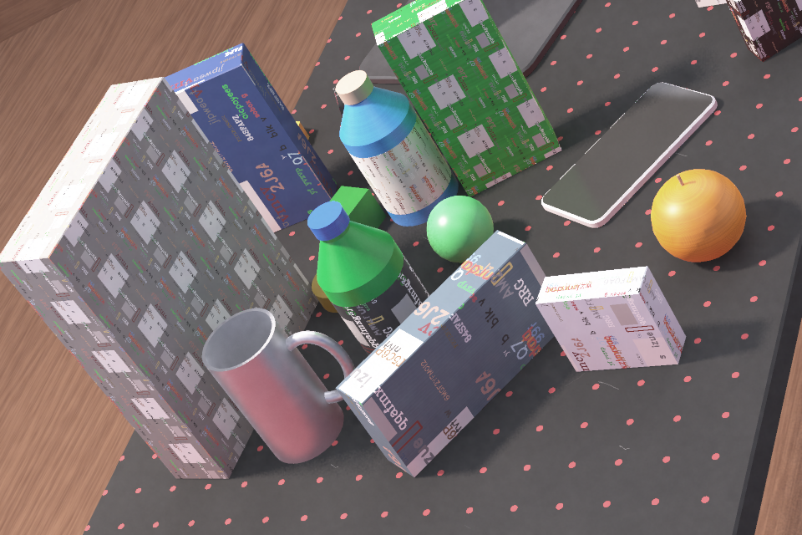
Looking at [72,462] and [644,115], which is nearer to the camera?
[644,115]

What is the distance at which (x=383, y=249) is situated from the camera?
1430mm

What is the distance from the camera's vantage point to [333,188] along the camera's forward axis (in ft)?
5.72

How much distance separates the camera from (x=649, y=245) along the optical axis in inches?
58.37

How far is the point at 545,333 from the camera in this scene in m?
1.45

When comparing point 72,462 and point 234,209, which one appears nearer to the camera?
point 234,209

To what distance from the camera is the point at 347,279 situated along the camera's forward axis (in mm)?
1423

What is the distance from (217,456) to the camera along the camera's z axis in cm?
151.0

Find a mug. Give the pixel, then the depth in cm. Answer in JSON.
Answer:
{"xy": [277, 383], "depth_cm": 144.3}

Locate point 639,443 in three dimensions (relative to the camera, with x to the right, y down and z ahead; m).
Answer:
(0.172, 0.127, 1.333)

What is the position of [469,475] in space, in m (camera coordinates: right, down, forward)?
(0.051, 0.156, 1.392)

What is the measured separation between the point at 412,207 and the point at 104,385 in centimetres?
32.7

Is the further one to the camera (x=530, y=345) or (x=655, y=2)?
(x=655, y=2)

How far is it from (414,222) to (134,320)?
31.3 cm

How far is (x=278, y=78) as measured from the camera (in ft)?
11.92

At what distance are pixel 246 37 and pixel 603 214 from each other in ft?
7.82

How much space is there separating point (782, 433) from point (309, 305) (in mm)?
961

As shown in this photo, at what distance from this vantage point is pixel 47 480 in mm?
3048
